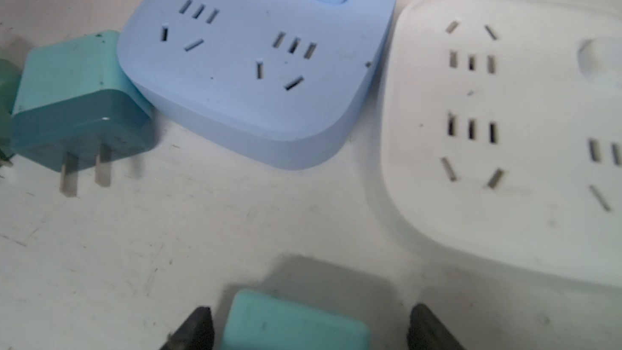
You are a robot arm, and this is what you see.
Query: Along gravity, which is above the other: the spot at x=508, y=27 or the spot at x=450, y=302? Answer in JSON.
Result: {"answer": "spot at x=508, y=27"}
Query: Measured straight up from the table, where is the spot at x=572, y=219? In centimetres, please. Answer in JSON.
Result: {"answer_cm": 3.0}
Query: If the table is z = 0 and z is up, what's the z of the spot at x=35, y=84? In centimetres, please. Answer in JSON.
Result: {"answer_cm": 2.6}
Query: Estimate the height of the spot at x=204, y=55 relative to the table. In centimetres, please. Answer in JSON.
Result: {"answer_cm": 3.0}
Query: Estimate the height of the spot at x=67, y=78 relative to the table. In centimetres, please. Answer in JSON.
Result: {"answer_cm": 2.6}
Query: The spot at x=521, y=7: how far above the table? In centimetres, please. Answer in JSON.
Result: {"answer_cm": 3.0}
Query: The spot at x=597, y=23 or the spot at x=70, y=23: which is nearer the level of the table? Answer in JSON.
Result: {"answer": "spot at x=70, y=23"}
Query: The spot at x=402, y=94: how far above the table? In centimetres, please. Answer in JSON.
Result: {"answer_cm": 3.0}
